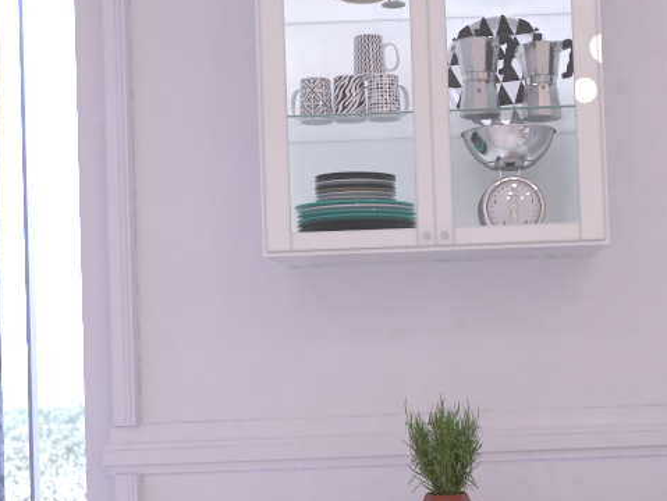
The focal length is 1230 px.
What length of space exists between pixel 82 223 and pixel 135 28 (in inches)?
21.6

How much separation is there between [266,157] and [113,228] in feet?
2.03

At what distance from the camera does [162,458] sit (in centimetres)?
333

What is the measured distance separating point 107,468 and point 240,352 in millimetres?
463

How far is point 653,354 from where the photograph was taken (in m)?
3.22

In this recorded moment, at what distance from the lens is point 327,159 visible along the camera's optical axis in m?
2.96

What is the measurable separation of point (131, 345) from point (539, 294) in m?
1.09

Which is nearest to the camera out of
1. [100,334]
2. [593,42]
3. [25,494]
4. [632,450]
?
[593,42]

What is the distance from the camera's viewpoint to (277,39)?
299 centimetres

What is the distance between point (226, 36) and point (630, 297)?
4.25ft

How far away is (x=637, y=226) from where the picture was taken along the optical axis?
3.25m

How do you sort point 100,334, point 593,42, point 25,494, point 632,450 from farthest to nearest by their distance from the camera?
point 25,494
point 100,334
point 632,450
point 593,42

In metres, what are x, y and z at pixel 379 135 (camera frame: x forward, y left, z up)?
(2.94, -0.11, 0.27)

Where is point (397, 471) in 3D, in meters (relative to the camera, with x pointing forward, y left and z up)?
(3.28, -0.17, -0.59)

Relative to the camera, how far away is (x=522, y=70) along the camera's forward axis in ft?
9.57

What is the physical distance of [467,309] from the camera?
10.8ft

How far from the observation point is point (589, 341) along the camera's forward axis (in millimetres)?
3244

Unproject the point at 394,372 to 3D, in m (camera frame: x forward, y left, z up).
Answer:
(3.30, -0.16, -0.33)

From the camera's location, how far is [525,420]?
10.6 feet

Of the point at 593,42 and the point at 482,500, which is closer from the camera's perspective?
the point at 593,42

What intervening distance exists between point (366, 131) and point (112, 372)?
100cm
